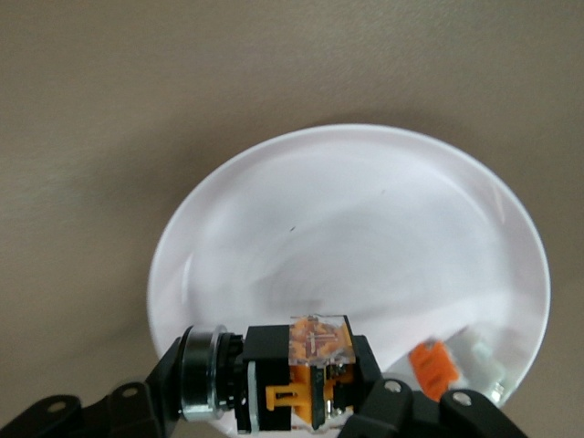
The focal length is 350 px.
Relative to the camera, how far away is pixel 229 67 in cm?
15.0

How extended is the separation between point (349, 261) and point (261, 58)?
101 mm

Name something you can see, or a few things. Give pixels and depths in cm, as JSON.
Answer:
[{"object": "orange switch", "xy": [306, 370], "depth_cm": 12.0}, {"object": "pink plate", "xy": [364, 220], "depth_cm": 16.7}]

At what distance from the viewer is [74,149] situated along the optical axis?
0.542 ft

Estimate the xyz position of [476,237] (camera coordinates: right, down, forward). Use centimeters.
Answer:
(8.6, 0.8, 16.5)

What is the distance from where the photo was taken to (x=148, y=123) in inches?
6.29

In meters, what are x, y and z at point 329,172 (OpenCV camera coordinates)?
(0.016, -0.021, 0.158)

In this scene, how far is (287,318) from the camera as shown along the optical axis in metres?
0.186

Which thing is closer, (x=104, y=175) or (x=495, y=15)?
(x=495, y=15)

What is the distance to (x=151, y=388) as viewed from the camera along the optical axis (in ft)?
0.384

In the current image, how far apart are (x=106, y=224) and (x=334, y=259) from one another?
4.58 inches

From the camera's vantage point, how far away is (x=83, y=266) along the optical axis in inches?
7.34

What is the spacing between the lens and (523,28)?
140 mm

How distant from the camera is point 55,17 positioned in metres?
0.147

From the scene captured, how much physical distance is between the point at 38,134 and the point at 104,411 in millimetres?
129

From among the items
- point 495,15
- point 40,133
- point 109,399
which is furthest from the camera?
point 40,133

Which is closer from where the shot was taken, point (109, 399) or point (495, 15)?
point (109, 399)

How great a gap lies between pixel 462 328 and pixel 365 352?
0.250 ft
